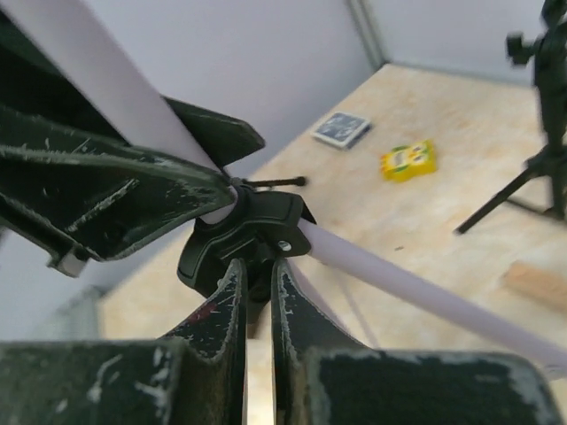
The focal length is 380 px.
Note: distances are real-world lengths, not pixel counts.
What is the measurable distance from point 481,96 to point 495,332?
47.1 cm

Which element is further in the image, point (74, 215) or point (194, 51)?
point (194, 51)

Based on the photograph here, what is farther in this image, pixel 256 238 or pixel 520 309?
pixel 520 309

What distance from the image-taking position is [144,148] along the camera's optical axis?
0.132 metres

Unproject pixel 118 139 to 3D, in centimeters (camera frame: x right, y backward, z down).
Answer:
(-5.9, -13.4, -2.6)

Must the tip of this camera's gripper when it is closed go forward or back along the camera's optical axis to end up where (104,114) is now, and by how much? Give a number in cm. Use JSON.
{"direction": "back", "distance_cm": 2.3}

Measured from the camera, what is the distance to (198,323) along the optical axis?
0.086m

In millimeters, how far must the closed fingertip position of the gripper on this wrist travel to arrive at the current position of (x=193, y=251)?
32

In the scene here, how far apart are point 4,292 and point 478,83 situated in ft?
2.798

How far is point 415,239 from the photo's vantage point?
0.448 m

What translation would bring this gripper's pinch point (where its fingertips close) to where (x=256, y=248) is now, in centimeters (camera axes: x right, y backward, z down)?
(-0.3, -0.9, -0.7)

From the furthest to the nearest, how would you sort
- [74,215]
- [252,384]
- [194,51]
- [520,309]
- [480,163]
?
[194,51] → [480,163] → [252,384] → [520,309] → [74,215]

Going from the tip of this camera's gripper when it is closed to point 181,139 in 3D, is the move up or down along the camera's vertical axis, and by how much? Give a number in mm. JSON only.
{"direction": "up", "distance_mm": 48}

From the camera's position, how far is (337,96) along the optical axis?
798 mm

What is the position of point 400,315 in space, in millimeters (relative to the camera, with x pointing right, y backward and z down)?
(119, -394, 106)

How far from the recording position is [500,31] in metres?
0.517

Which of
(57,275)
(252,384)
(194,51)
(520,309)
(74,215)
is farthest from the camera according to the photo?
(57,275)

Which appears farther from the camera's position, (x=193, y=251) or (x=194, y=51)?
(x=194, y=51)

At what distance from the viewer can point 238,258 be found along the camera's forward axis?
5.93 inches

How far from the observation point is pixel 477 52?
1.873 ft

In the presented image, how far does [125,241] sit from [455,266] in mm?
343

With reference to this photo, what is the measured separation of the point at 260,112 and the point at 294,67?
106mm

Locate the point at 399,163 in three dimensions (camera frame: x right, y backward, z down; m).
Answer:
(0.155, -0.519, -0.066)

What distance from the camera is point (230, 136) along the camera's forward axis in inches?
5.70

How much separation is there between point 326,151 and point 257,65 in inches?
8.13

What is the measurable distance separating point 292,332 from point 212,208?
69 millimetres

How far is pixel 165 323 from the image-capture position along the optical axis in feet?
1.849
